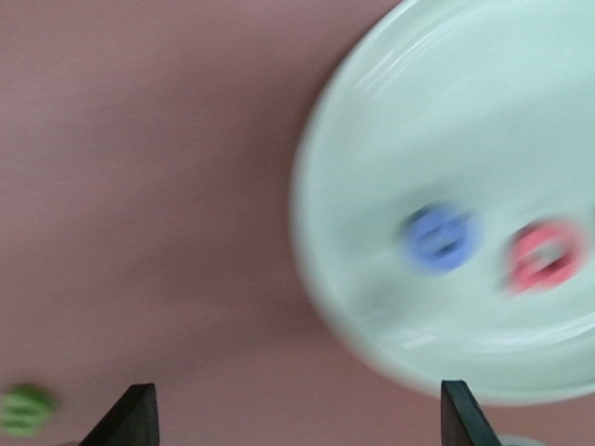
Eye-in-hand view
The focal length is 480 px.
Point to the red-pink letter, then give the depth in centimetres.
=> (544,256), 21.6 cm
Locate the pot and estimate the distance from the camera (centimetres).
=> I don't see any pot in this image.
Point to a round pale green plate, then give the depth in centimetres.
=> (353,323), 21.6 cm
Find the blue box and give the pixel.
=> I can't tell, because I don't see any blue box.
